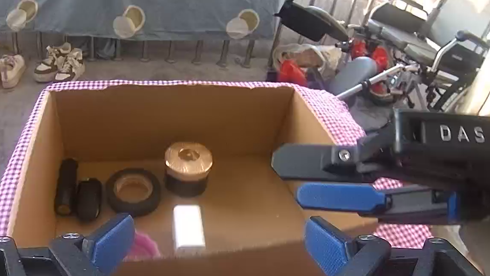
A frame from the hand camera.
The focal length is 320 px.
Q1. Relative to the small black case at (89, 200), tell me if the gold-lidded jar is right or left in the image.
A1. Right.

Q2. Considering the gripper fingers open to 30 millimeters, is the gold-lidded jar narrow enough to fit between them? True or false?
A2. False.

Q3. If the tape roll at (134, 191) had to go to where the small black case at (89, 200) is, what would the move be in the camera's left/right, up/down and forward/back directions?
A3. Left by 44 millimeters, down by 7 millimeters, back by 28 millimeters.

